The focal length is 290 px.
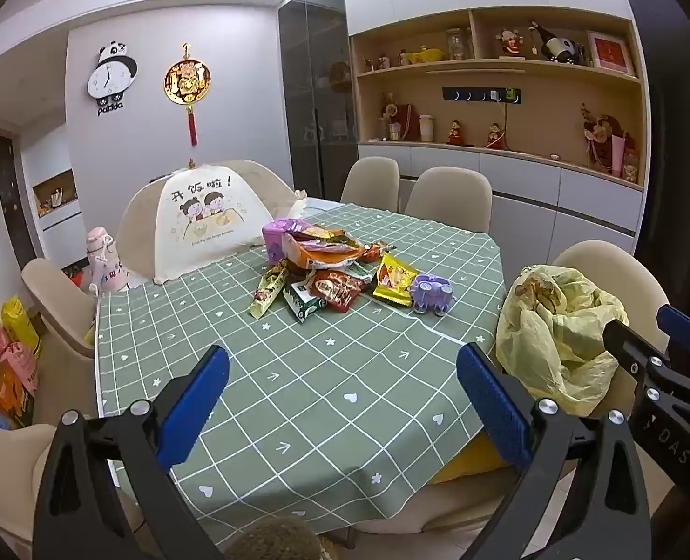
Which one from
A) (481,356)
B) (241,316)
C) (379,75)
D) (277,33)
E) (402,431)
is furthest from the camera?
(277,33)

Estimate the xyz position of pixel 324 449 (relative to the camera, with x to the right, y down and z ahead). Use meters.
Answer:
(-0.021, 0.175, 0.257)

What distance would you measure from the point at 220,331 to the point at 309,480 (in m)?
0.289

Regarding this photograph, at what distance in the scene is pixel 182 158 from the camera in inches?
68.67

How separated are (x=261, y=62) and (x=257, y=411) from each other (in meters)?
2.539

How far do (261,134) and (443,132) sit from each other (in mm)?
1453

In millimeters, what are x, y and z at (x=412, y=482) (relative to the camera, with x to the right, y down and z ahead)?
(80, 238, 267)

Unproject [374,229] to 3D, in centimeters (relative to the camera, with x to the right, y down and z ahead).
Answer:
(8.3, -14.3, 79.3)

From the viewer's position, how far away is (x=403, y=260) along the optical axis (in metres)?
0.619

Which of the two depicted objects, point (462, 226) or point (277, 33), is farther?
point (277, 33)

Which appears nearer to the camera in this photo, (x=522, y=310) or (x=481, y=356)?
(x=481, y=356)

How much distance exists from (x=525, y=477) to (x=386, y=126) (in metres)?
1.958

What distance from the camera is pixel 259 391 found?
328mm

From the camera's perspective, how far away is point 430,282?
1.441 feet

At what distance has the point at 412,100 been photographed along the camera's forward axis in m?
1.563

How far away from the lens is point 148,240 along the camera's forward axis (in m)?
0.641

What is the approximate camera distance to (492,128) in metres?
1.247

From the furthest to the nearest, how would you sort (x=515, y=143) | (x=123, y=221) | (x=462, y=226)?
(x=515, y=143) > (x=462, y=226) > (x=123, y=221)

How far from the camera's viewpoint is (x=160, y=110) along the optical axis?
147.0 centimetres

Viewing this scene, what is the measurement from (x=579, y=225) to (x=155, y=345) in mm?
1487

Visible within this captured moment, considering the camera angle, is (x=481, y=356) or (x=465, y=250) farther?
(x=465, y=250)

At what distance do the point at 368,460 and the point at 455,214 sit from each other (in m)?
1.053

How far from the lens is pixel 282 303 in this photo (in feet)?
1.623
